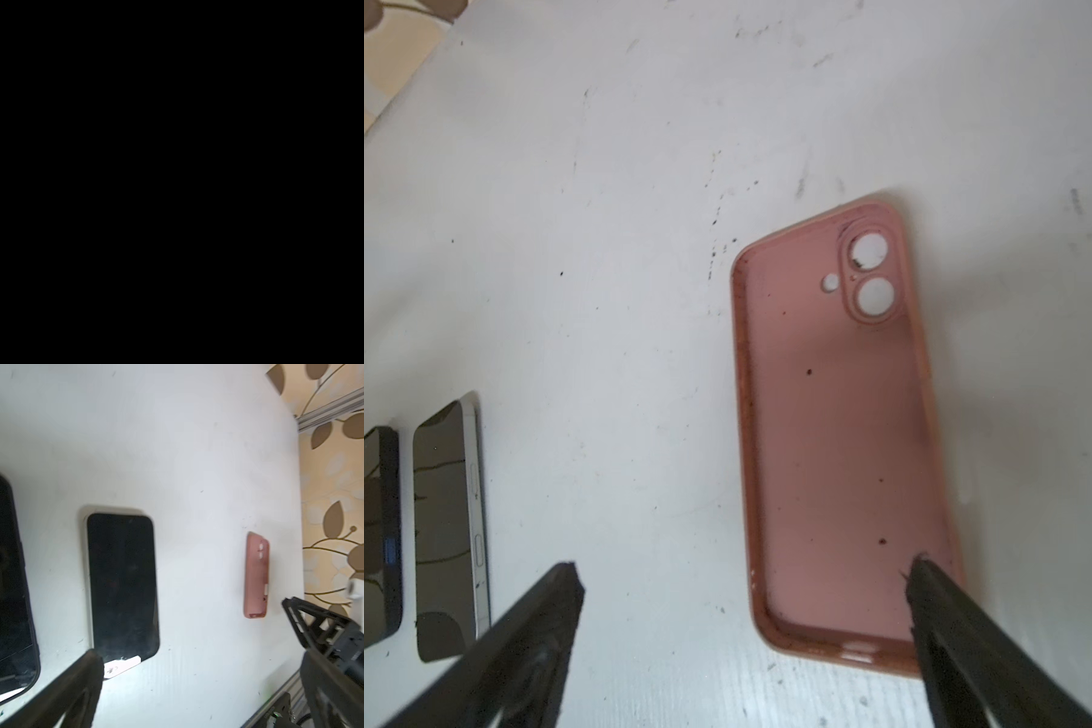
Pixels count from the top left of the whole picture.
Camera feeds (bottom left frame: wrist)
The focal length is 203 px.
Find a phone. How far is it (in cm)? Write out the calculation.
Pixel: (121, 585)
Edge pixels: (118, 514), (127, 670)
Size in the image = √((127 - 118)² + (670 - 514)²) = 156 px
Physical size ≈ 15.2 cm
Depth = focal length · physical size / size in the image = 203 · 15.2 / 156 = 19.8 cm
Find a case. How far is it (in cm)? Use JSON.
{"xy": [256, 578], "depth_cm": 41.1}
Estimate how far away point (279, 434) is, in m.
0.55
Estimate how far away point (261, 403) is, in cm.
48.3
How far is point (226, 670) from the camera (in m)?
0.33
